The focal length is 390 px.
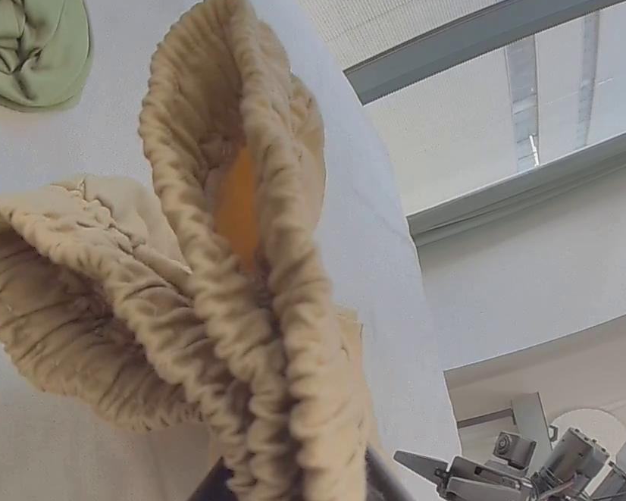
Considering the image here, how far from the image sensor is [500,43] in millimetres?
1262

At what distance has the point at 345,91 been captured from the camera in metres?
1.17

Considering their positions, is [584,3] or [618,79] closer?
[584,3]

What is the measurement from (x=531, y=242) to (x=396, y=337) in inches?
64.53

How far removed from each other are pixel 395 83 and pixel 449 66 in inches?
8.53

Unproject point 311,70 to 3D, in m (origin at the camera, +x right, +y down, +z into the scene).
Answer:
(-0.002, -0.395, 0.811)

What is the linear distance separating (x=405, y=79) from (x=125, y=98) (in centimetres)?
136.4

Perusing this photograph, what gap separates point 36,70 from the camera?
0.506 feet

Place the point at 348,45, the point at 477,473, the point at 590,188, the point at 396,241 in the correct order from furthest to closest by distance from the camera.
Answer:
the point at 590,188, the point at 348,45, the point at 396,241, the point at 477,473

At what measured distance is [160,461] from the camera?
7.36 inches

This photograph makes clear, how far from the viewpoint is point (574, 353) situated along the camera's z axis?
215.5 centimetres

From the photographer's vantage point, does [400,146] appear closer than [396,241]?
No

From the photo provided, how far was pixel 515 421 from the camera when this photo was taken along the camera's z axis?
2.14 meters

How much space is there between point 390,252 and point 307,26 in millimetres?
657

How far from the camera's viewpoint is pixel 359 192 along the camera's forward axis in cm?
82.6

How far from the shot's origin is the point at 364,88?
143.2 cm

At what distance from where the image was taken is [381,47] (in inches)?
55.48

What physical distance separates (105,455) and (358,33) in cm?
151.3

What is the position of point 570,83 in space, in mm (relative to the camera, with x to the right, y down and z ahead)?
(1205, -753, 1543)

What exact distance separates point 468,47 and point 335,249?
3.838ft

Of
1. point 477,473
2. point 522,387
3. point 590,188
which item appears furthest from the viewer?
point 522,387

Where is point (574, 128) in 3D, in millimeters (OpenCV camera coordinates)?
(1393, -625, 1808)

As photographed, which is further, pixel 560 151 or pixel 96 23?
pixel 560 151
